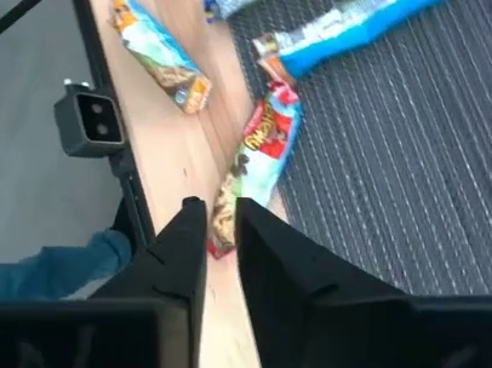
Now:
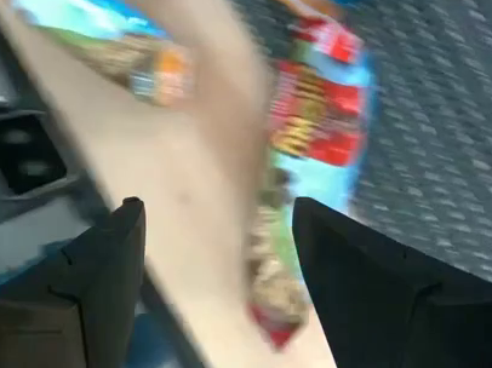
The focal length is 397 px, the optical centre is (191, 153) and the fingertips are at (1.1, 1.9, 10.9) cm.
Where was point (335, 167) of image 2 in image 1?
[272, 158]
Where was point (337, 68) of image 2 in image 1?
[282, 107]
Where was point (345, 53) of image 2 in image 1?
[289, 101]
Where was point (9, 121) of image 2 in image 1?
[95, 98]
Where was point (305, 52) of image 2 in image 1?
[270, 97]
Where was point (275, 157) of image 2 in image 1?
[244, 149]
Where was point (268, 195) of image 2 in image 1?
[234, 168]
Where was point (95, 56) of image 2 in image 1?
[159, 73]
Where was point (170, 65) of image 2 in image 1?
[199, 88]
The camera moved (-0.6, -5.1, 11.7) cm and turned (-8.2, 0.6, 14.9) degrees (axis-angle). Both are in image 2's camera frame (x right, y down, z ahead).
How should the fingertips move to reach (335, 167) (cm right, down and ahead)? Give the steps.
Same point in image 1: (272, 158)
Lens distortion: small
Corrected for the turn = (272, 158) rotated by (8.2, -0.6, -14.9) degrees = (260, 81)
Disparity in y = 81 - 167 = -86 px
Pixels from centre = 81 - 153 = -72 px
Depth = (focal length * move down - pixels from centre * move ahead) / disparity = (397 * (-5.1) - (-72) * 11.7) / (-86) = (-2024.7 - (-842.4)) / (-86) = -1182.3 / (-86) = 13.7 cm
Right of the camera = (x - centre x) * depth / focal length = (335 - 191) * 13.7 / 397 = 5.0 cm
Down from the camera = (y - centre y) * depth / focal length = (167 - 153) * 13.7 / 397 = 0.5 cm
Offset = (right, down, depth) - fingertips = (5.0, 0.5, 13.7) - (1.1, 1.9, 10.9) = (3.9, -1.4, 2.8) cm
Would the fingertips close on that exact spot? no
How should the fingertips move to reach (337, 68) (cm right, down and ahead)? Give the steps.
Same point in image 1: (282, 107)
Lens distortion: small
Corrected for the turn = (282, 107) rotated by (8.2, -0.6, -14.9) degrees = (258, 27)
Disparity in x = 258 - 337 = -79 px
Pixels from centre = 258 - 191 = 67 px
Depth = (focal length * move right - pixels from centre * move ahead) / disparity = (397 * (-0.6) - 67 * 11.7) / (-79) = (-238.2 - 783.9) / (-79) = -1022.1 / (-79) = 12.9 cm
Right of the camera = (x - centre x) * depth / focal length = (337 - 191) * 12.9 / 397 = 4.7 cm
Down from the camera = (y - centre y) * depth / focal length = (68 - 153) * 12.9 / 397 = -2.8 cm
Offset = (right, down, depth) - fingertips = (4.7, -2.8, 12.9) - (1.1, 1.9, 10.9) = (3.6, -4.7, 2.0) cm
Would the fingertips close on that exact spot? no
